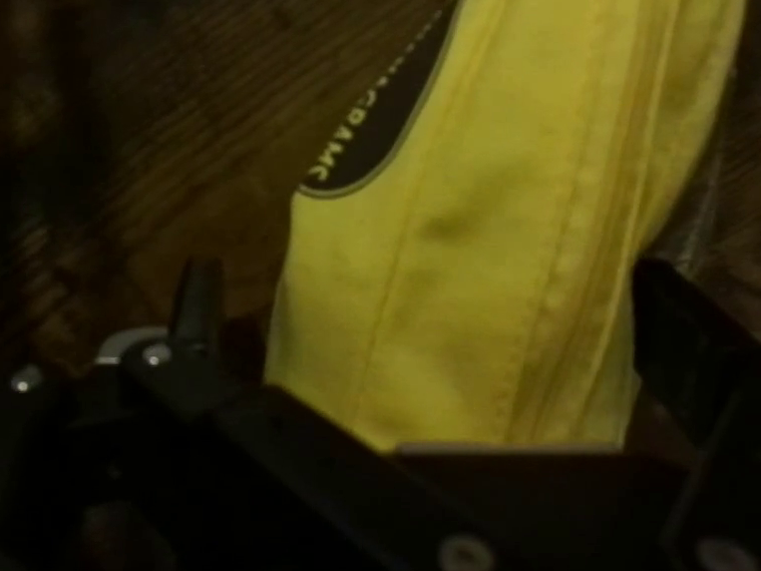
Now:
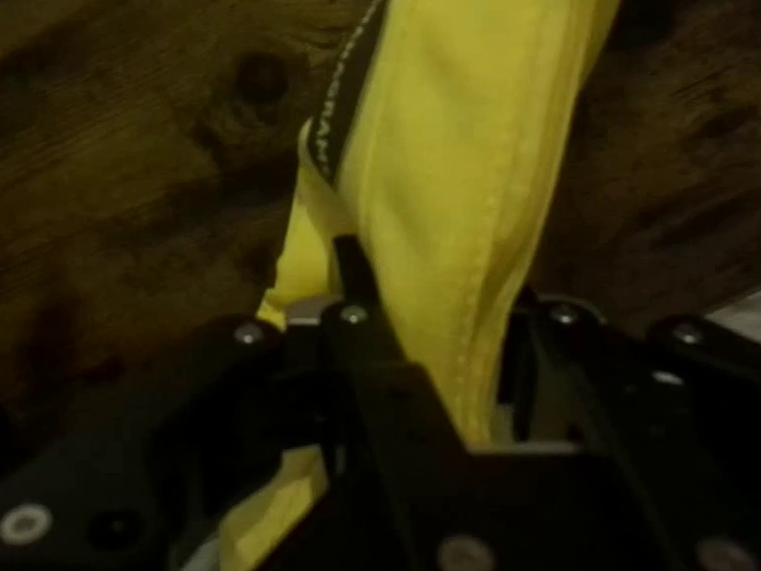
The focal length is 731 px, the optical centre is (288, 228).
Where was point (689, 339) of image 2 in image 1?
on the gripper
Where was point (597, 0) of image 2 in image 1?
moved
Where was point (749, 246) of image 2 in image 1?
out of view
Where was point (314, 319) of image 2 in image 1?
on the gripper
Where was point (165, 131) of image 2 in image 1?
hidden
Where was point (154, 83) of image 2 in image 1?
out of view
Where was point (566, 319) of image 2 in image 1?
on the gripper
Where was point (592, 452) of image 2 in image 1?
on the gripper
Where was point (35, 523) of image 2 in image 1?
on the gripper
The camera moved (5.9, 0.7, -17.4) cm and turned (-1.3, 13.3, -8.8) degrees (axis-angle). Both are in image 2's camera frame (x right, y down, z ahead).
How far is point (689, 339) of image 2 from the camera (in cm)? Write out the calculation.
Same point in image 1: it moves with the camera, so can't triangulate
Depth by eye ≈ 12.1 cm
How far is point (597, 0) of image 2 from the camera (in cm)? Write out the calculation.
Same point in image 1: it moved, so can't triangulate
Depth by eye ≈ 14.7 cm
